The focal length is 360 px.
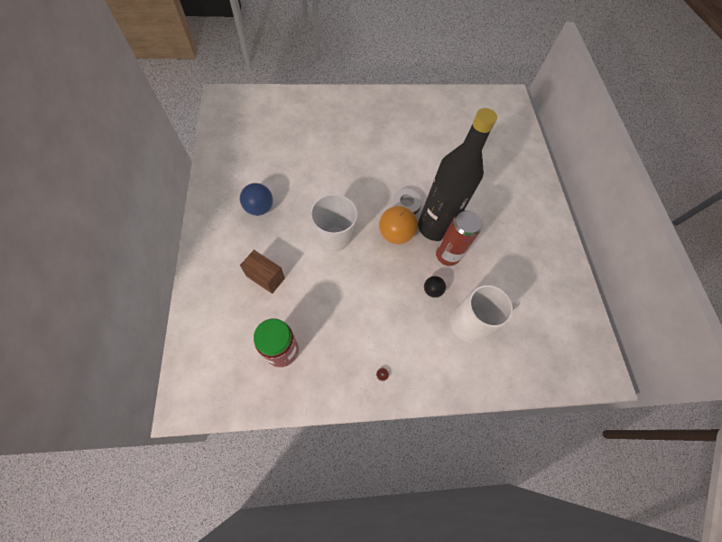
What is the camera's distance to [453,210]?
66.5 centimetres

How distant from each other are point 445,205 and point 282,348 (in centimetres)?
37.7

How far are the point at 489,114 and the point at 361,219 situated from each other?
1.127 feet

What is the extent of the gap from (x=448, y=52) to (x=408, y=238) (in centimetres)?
186.7

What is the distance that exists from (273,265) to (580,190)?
706mm

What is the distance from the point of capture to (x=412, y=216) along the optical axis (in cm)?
71.7

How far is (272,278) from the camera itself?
0.66 meters

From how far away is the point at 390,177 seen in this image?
83.5 cm

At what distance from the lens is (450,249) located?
0.69 m

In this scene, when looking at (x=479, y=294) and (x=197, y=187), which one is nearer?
(x=479, y=294)

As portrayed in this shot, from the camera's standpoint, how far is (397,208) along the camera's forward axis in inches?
28.33

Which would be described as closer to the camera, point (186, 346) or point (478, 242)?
point (186, 346)

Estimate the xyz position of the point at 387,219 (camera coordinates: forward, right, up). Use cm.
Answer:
(71.2, 5.3, 10.2)

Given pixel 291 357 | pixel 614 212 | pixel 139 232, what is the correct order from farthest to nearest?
1. pixel 139 232
2. pixel 614 212
3. pixel 291 357

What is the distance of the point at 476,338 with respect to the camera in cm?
65.8

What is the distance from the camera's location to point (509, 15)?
7.454 feet

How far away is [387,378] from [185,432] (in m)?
0.35

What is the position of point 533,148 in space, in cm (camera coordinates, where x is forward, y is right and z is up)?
(89.8, 43.0, 30.4)

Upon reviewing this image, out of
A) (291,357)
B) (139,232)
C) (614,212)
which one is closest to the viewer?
(291,357)

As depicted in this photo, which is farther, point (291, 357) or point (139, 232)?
point (139, 232)

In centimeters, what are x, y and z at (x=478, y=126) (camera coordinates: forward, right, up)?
(51.9, 16.9, 20.7)

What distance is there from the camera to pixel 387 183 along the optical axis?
82.7 centimetres

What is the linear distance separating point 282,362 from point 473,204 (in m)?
0.54
